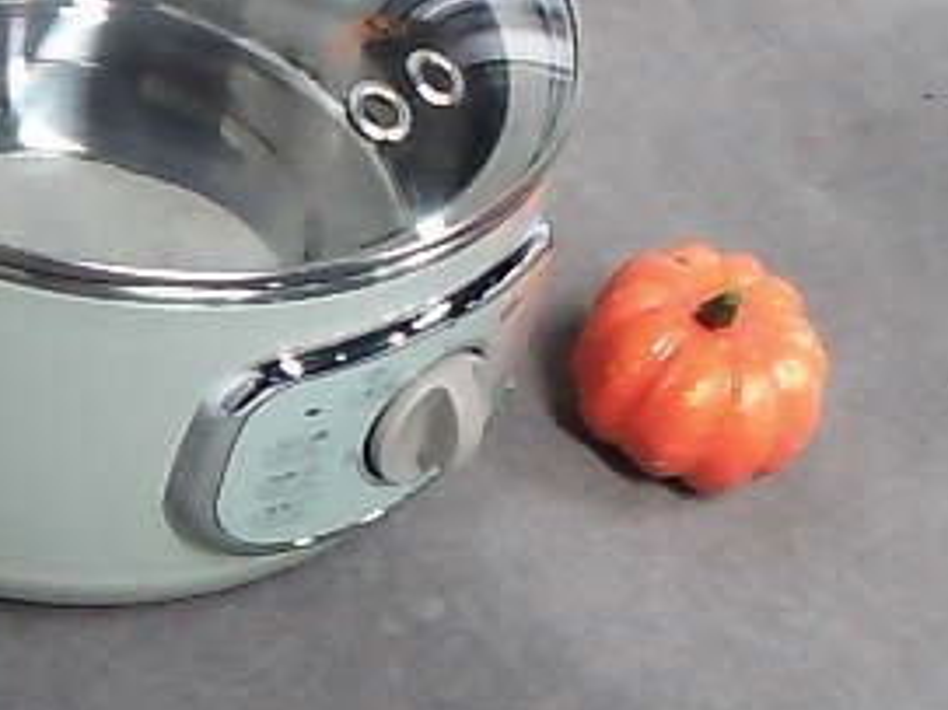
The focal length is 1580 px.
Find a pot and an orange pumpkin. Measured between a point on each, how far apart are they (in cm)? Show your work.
Pot: pixel (71, 89), depth ≈ 49.6 cm
Orange pumpkin: pixel (701, 361), depth ≈ 49.0 cm
Gap in the image plane ≈ 21.3 cm
Depth gap = 49.6 - 49.0 = 0.6 cm
Distance = √(gap in the image plane² + depth gap²) = √(21.3² + 0.6²) = 21.3 cm
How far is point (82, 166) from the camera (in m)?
0.518
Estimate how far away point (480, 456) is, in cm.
50.5
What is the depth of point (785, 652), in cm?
48.8
